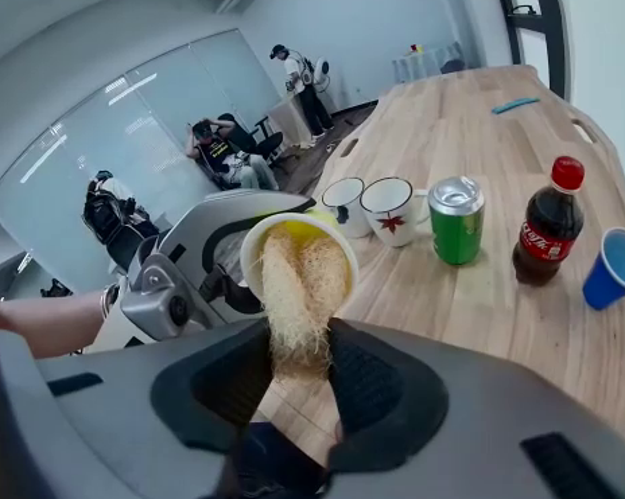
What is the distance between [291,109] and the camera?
8.564 feet

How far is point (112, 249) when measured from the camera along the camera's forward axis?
129.4 cm

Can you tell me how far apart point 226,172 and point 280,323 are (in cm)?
234.0

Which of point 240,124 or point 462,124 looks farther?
point 240,124

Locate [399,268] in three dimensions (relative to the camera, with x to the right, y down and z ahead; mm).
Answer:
(133, 31, 306)

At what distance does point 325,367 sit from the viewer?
0.350 feet

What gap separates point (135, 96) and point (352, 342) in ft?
10.658

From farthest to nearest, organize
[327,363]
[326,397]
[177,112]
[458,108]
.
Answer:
1. [177,112]
2. [458,108]
3. [326,397]
4. [327,363]

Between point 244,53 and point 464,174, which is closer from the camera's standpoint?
point 464,174

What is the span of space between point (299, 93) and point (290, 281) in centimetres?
342.1

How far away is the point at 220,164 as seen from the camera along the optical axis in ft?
6.752

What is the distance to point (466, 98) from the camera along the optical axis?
0.484 metres

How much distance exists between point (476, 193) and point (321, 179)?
17.92 inches

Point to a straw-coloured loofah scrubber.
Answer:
(302, 275)

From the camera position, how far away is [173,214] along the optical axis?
2.269 meters

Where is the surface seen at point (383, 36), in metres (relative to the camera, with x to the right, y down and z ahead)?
(0.986, -2.707, 1.741)

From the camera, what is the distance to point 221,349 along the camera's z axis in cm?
7.5

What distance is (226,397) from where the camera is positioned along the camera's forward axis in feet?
0.234
